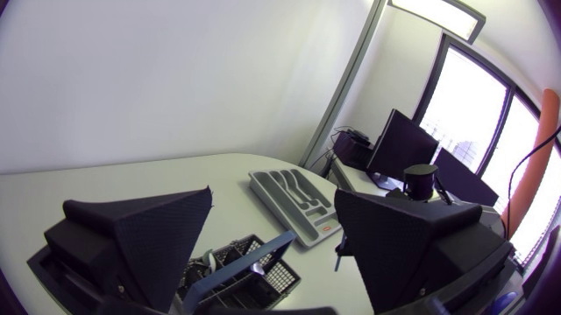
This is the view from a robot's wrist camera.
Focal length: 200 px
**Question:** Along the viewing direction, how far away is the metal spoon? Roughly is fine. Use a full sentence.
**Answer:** Along the camera's viewing axis, the metal spoon is 31 cm out.

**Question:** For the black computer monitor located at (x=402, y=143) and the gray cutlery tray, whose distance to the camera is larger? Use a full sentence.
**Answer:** Between the black computer monitor located at (x=402, y=143) and the gray cutlery tray, the object deeper in the scene is the black computer monitor.

